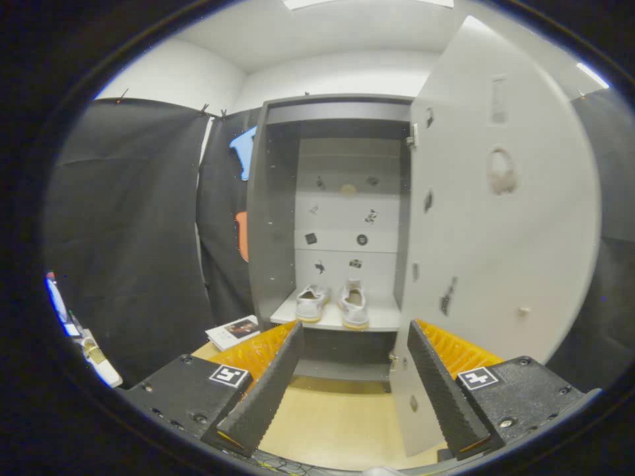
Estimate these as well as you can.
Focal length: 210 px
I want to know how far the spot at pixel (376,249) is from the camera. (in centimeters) Approximately 66.8 centimeters.
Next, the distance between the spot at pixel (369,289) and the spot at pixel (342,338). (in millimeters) Estimated: 232 millimeters.
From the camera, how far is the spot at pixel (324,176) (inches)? The camera is 27.0 inches from the spot at pixel (324,176).
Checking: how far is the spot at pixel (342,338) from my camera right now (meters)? Estimated at 0.681 meters.
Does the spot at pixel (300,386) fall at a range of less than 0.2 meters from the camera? no
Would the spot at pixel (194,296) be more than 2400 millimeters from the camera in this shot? no
